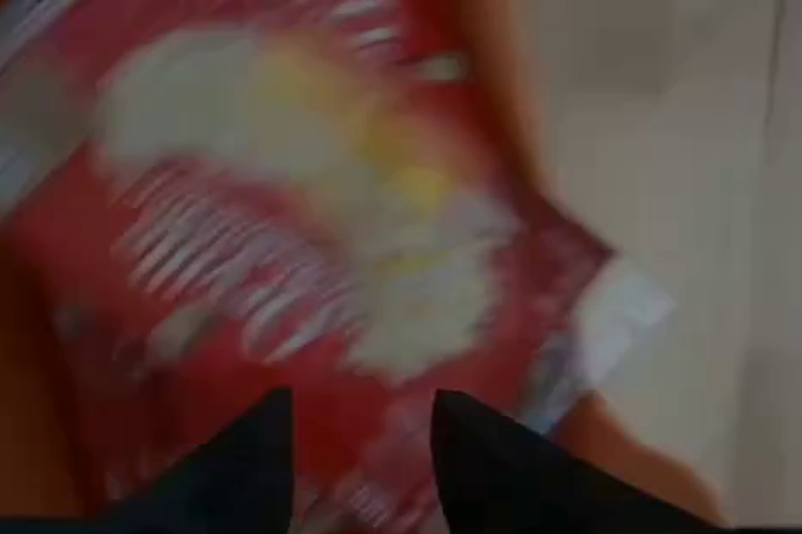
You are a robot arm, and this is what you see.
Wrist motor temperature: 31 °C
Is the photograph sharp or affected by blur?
It is affected by blur.
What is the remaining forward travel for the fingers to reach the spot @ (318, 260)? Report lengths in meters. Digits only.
0.023
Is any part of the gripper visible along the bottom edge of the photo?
Yes, it is.
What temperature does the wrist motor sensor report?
31 °C.
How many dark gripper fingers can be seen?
Two.
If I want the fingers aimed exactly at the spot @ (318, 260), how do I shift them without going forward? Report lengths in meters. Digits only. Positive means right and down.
(-0.011, -0.025)
